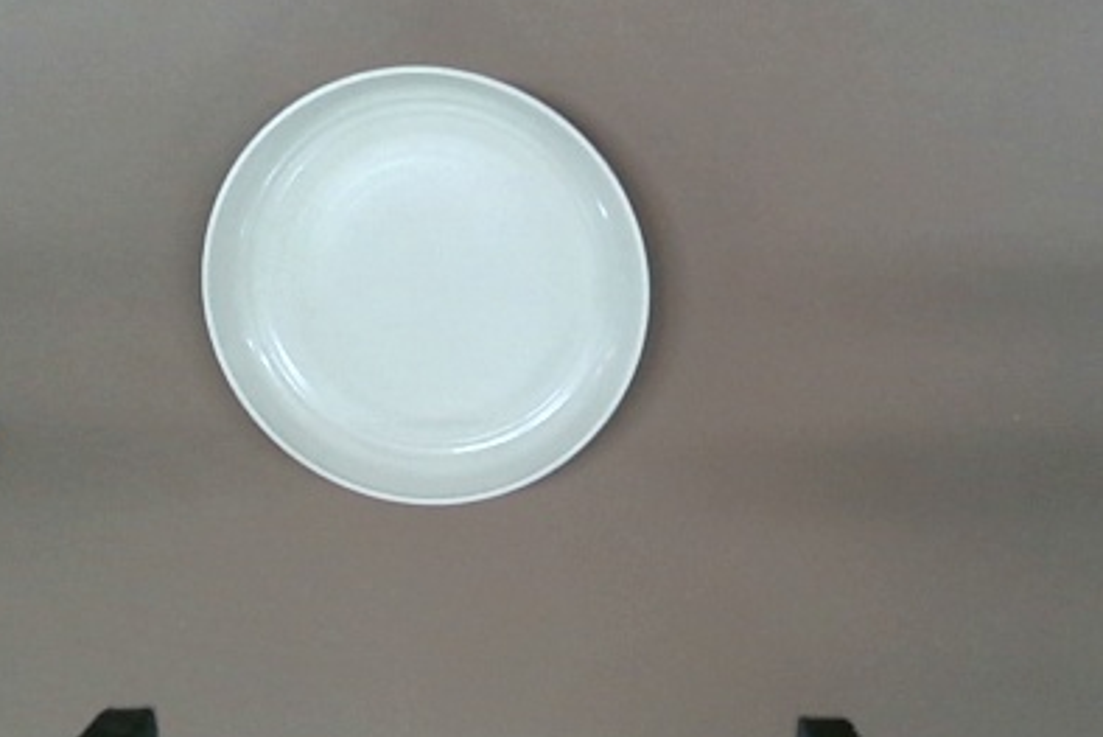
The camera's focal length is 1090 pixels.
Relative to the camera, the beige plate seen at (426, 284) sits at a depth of 50.2cm.
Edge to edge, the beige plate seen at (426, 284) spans 20.0cm.
